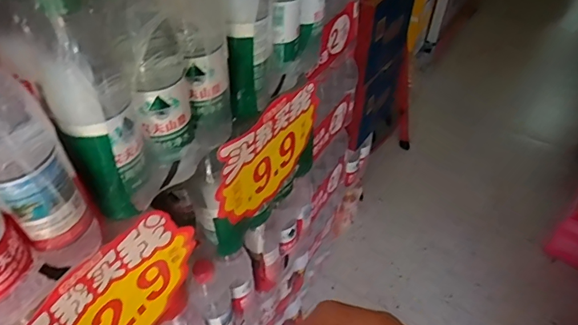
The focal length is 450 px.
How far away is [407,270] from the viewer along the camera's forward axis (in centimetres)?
163.4

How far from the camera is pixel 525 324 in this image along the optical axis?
157.8 cm

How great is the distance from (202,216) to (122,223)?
173 millimetres

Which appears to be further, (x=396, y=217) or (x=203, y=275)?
(x=396, y=217)

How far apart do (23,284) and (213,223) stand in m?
0.281

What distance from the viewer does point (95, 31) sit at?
1.094ft

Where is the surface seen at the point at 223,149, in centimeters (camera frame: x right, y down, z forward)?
(-7.5, -1.4, 51.3)

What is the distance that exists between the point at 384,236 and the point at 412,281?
0.252 m

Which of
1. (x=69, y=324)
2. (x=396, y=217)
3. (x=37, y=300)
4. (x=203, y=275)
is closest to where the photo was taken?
(x=37, y=300)

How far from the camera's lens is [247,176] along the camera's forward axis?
1.953 feet

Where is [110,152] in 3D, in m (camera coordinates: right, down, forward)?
(-0.150, -0.008, 0.375)

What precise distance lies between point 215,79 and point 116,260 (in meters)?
0.204

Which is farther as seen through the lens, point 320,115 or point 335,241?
point 335,241

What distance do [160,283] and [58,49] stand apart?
298mm

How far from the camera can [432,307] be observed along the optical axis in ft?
5.015

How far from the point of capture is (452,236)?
1760 millimetres

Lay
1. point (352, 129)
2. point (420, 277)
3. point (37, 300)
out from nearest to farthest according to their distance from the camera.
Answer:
1. point (37, 300)
2. point (352, 129)
3. point (420, 277)

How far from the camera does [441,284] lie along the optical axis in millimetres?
1594

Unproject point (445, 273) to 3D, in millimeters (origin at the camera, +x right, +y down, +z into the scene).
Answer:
(544, 387, 1621)

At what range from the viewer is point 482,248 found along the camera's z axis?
1.727 meters

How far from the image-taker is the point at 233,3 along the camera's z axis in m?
0.443

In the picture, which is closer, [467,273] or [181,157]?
[181,157]

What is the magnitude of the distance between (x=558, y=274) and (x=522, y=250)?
0.429 ft
